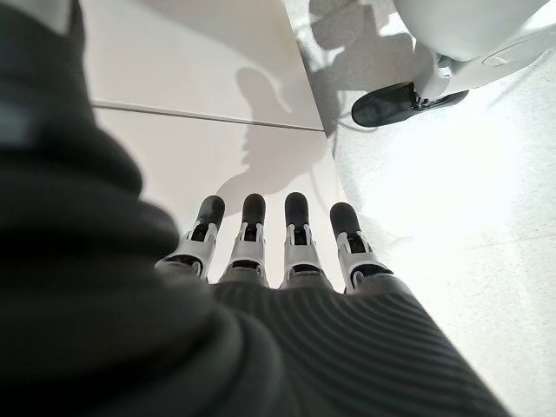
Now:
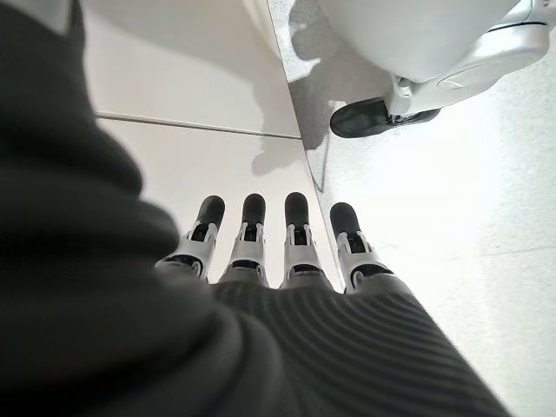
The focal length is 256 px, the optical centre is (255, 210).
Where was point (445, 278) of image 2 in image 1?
[481, 266]
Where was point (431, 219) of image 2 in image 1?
[464, 205]
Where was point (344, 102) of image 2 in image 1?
[365, 91]
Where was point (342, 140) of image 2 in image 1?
[365, 129]
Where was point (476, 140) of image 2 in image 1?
[508, 120]
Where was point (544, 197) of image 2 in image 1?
out of view
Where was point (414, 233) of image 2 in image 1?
[447, 221]
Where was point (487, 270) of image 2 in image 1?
[526, 255]
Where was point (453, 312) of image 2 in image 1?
[491, 300]
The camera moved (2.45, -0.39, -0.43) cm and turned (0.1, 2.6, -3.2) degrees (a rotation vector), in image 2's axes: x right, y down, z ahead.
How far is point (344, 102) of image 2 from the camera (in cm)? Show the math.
Match in image 1: (365, 91)
Lens distortion: small
Without the rotation = (365, 91) rotated by (-0.1, -2.6, 3.2) degrees = (358, 100)
Disparity in x = 358 - 344 = 14 px
Pixels from centre = 358 - 255 = 103 px
Depth = (focal length · move right - pixels from centre · move ahead) / disparity = (256 · 2.45 - 103 · (-0.43)) / 14 = (627.2 - (-44.29)) / 14 = 671.49 / 14 = 48.0 cm
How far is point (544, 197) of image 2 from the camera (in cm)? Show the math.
Match in image 1: out of view, so can't triangulate
Depth ≈ 39.1 cm
